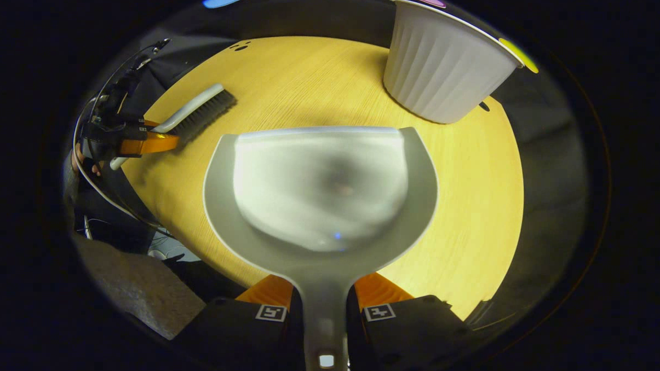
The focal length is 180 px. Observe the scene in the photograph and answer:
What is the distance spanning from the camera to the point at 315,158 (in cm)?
16.6

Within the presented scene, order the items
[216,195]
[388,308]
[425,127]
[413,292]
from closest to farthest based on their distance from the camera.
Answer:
[388,308] < [216,195] < [413,292] < [425,127]

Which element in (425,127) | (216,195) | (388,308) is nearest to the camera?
(388,308)

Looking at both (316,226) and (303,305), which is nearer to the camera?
(303,305)

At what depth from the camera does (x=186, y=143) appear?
0.759 ft

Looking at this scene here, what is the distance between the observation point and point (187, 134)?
0.203 meters

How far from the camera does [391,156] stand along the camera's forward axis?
0.540ft

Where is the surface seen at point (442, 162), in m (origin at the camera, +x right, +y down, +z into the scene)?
(0.178, -0.041, 0.234)

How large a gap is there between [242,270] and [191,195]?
15.3 centimetres

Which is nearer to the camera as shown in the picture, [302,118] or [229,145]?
[229,145]

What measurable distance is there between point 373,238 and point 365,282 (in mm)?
50

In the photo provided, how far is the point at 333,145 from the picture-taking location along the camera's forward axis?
0.167 meters

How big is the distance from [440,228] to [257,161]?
254 mm

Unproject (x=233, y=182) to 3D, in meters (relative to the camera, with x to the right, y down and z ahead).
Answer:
(-0.097, -0.004, 0.157)

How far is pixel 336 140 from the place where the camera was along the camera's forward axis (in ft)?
0.545

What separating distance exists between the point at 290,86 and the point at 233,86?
0.129 metres

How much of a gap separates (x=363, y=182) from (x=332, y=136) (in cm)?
5.9

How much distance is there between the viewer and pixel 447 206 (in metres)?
0.216

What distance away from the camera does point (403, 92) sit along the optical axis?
225 mm

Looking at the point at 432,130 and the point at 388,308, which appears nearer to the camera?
the point at 388,308

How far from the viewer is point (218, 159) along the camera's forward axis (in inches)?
5.62

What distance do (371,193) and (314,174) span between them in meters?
0.057

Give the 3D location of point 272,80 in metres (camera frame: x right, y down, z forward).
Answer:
(-0.109, -0.232, 0.269)
